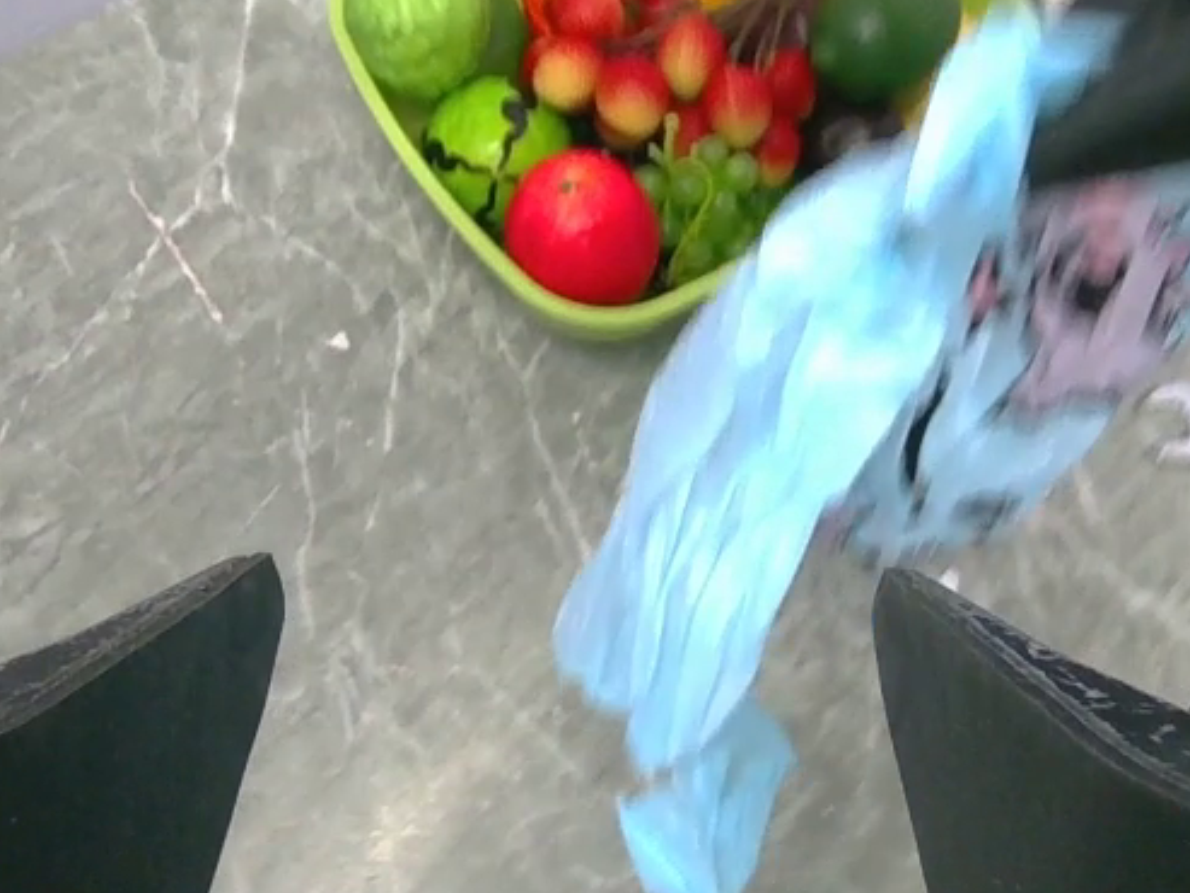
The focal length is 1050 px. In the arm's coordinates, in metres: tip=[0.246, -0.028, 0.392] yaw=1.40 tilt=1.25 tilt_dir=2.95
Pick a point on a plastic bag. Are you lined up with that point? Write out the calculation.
Plastic bag: pixel (850, 363)
Going straight down, the gripper lands at: (559, 777)
Error right in the image ≈ 0.064 m
Error up in the image ≈ 0.072 m
Image right, in the arm's axes = (cos(yaw), sin(yaw)) = (cos(1.40), sin(1.40)) = (0.170, 0.985)
Image up, in the arm's axes = (-sin(yaw), cos(yaw)) = (-0.985, 0.170)
Move = error right × image right + error up × image up = 0.064 × (0.170, 0.985) + 0.072 × (-0.985, 0.170) = (-0.060, 0.075) m
Target = tip + move = (0.246, -0.028) + (-0.060, 0.075) = (0.186, 0.047) m
Length of the move = √((-0.060)² + 0.075²) = 0.096 m
Lined up (within 0.02 m)? 0.096 ≥ 0.02, so no
